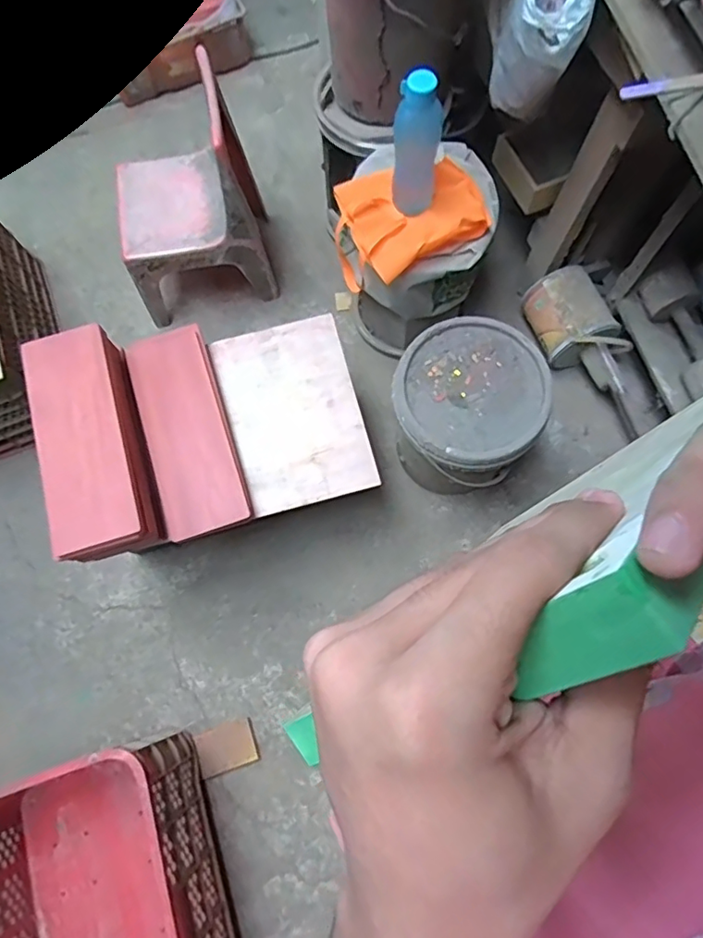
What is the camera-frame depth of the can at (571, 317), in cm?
143.5
